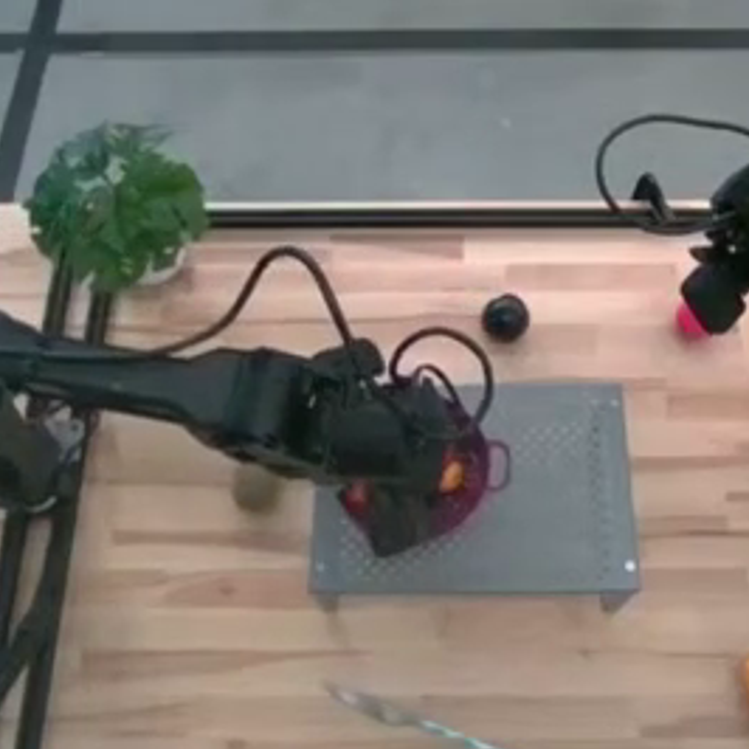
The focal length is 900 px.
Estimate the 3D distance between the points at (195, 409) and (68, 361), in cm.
10.0
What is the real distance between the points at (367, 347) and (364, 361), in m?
0.014
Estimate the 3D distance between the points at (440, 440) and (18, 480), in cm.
47.6
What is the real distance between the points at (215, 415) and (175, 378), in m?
0.042
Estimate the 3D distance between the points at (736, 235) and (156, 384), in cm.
51.1
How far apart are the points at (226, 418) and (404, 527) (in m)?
0.201
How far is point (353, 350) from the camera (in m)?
0.771
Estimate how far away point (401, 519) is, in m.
0.727
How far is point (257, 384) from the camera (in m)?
0.604
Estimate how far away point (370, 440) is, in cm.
62.0
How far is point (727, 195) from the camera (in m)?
0.799
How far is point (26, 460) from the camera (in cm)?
88.1
